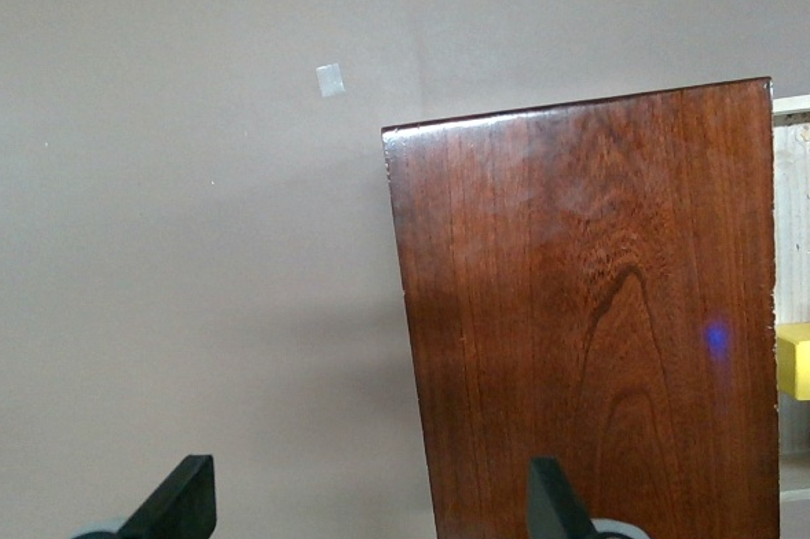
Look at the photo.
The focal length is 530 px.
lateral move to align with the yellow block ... Right 32.4 cm.
